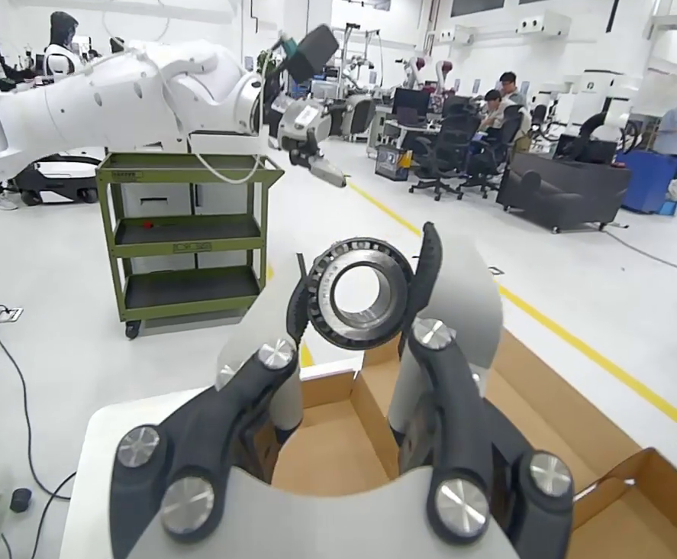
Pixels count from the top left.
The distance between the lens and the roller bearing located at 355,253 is 12 centimeters.
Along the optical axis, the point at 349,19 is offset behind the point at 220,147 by 407 centimeters.
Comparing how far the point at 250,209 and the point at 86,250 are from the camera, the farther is the point at 86,250.
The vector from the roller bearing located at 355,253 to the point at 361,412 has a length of 57 centimeters.
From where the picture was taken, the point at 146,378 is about 145 centimeters away.
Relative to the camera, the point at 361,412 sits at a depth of 64 centimeters.
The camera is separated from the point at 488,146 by 374 centimeters.
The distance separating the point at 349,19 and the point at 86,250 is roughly 566 centimeters.
